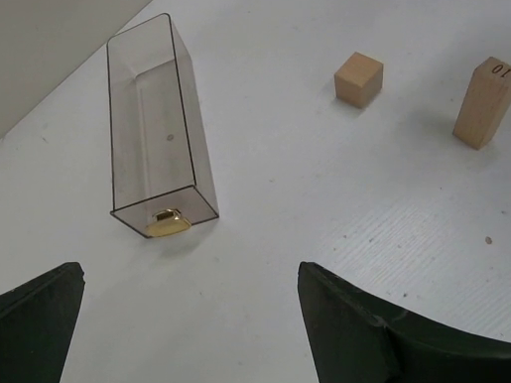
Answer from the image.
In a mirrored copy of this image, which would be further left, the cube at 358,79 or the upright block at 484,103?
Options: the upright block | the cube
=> the upright block
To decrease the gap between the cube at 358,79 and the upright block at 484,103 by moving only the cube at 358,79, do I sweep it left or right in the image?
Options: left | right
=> right
